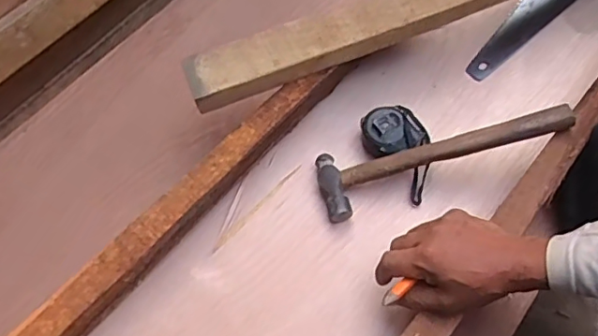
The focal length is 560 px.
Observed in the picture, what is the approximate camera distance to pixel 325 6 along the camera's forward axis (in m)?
0.79

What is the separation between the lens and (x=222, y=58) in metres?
0.63

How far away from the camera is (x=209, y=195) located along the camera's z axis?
60.6 cm

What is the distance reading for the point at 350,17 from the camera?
638mm

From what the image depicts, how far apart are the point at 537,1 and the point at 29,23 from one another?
64.6 cm

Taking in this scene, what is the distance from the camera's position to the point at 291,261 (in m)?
0.62

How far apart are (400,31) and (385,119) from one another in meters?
0.10

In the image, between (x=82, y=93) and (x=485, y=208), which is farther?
(x=82, y=93)

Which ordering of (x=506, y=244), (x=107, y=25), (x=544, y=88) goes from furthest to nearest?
(x=107, y=25) → (x=544, y=88) → (x=506, y=244)

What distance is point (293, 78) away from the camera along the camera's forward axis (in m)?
0.64

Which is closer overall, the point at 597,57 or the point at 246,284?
the point at 246,284

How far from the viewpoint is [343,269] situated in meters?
0.62

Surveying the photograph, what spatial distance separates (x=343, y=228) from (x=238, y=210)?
124 millimetres

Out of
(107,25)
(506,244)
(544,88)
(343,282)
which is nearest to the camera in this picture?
(506,244)

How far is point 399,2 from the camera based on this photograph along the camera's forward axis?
25.44 inches

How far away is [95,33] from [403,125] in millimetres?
455

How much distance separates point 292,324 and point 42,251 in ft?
1.01

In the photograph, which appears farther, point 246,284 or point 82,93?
point 82,93

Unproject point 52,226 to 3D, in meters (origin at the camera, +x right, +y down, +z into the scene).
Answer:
(-0.281, 0.067, 0.697)

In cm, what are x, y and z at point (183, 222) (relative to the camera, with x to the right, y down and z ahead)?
(-11.6, 5.5, 60.0)

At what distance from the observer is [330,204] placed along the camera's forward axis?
624mm

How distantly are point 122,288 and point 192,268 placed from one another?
0.07m

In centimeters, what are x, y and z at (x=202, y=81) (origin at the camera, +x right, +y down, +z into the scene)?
(-10.0, -9.3, 61.3)
